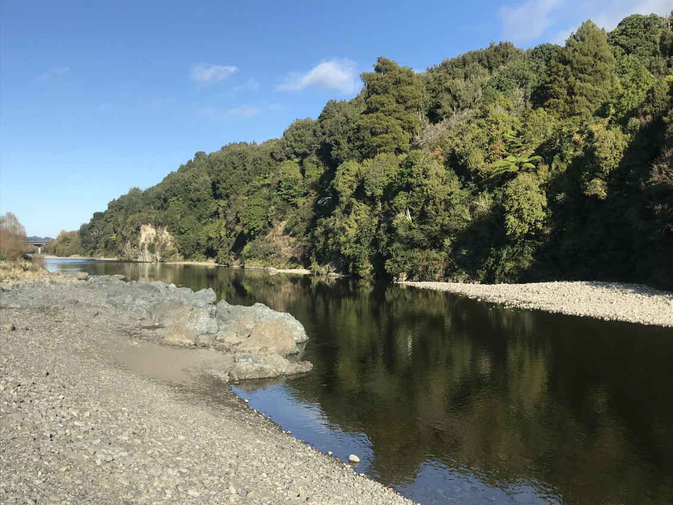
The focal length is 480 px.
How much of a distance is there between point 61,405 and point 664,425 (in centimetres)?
1735

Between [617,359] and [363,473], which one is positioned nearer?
[363,473]

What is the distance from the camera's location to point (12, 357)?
17.6 meters

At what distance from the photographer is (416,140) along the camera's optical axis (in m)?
68.8

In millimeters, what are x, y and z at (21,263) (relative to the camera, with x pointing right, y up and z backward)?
(-38301, -1338, -58219)

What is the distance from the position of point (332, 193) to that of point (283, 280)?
19376mm

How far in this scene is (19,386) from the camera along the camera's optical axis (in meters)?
13.6

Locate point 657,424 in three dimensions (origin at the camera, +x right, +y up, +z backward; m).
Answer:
(9.71, -5.21, -14.49)

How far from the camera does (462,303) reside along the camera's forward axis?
127 ft

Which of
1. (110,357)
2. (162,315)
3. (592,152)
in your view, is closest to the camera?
(110,357)

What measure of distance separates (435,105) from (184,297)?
2124 inches

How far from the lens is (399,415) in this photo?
1568 centimetres

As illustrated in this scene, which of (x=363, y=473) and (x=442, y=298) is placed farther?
(x=442, y=298)

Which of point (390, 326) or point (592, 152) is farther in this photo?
point (592, 152)

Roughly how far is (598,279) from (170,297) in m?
34.1

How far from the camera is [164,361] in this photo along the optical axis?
842 inches

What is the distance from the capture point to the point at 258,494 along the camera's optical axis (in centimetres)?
971

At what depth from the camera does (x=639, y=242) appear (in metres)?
35.1

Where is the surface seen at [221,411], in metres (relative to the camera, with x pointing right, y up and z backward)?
(-3.73, -5.14, -15.53)

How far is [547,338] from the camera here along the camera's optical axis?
25688 millimetres

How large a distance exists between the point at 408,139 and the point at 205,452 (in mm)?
64400

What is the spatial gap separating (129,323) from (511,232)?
32.2 metres

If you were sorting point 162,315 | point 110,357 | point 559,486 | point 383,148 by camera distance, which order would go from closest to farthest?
point 559,486 → point 110,357 → point 162,315 → point 383,148
